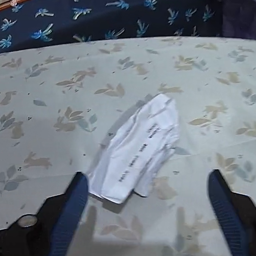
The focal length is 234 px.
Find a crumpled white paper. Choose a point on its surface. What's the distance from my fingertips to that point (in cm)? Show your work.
Where the fingertips would meet: pixel (146, 173), depth ≈ 13.1 cm
Crumpled white paper: pixel (140, 149), depth ≈ 19.4 cm
Ahead = object depth − fingertip depth = 19.4 − 13.1 = 6.3 cm
Right of the fingertips ≈ -0.5 cm
Down from the fingertips ≈ -0.4 cm
Distance = √(ahead² + right² + down²) = √(6.3² + (-0.5)² + (-0.4)²) = 6.3 cm
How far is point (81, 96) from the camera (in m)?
0.26
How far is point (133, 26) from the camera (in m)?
0.53
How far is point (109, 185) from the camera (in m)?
0.16
